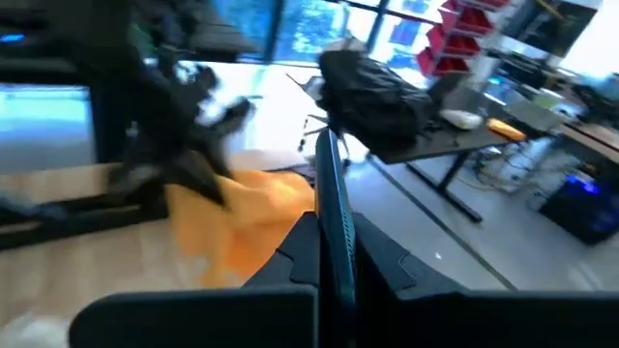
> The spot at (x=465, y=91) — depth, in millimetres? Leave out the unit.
2157
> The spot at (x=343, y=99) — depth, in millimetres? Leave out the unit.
1237
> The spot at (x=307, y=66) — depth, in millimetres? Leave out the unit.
4344
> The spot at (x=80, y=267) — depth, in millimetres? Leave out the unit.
485
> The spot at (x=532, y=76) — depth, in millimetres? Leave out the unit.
2779
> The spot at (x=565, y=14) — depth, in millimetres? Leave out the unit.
2592
